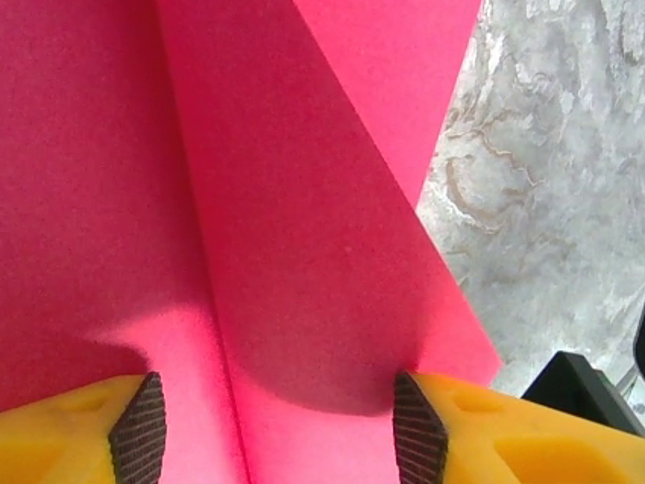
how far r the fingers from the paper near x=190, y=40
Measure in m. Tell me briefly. The gap is 0.057 m.
